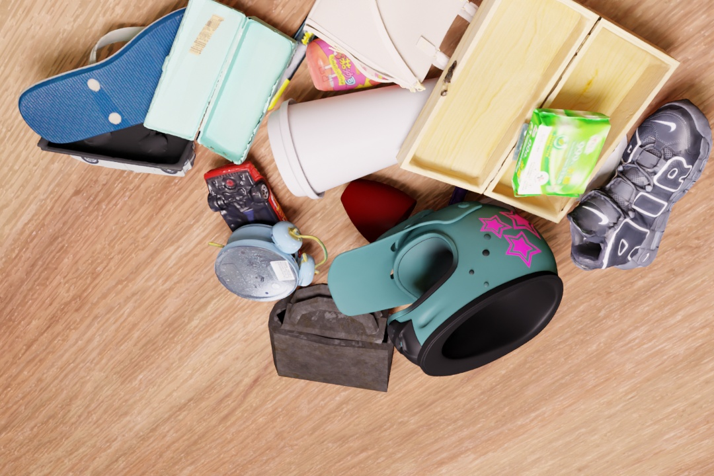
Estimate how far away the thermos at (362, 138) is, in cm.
77.3
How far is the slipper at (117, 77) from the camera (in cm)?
77.8
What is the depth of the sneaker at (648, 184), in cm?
76.3
